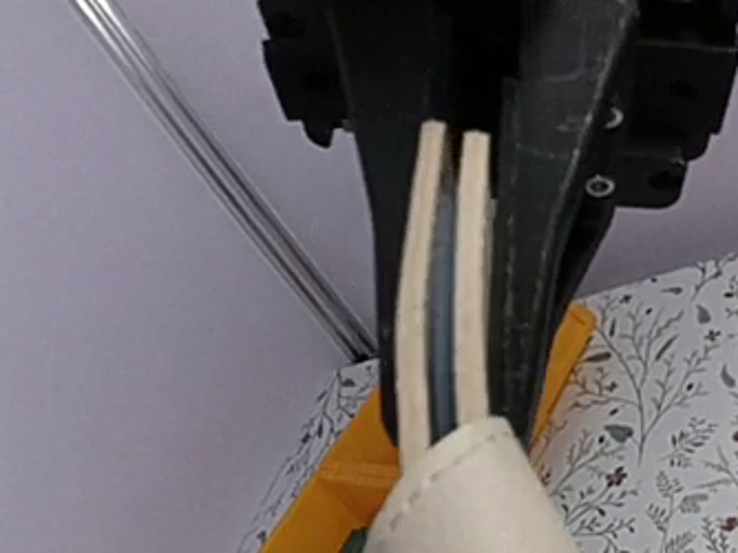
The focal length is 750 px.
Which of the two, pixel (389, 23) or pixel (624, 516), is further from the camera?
pixel (624, 516)
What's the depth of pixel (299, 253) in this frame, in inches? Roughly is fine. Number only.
39
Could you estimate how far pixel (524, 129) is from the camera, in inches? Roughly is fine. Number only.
5
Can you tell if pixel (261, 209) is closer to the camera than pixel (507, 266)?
no
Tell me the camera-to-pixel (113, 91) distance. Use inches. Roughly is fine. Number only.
34
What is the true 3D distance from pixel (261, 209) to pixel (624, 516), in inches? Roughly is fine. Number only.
24
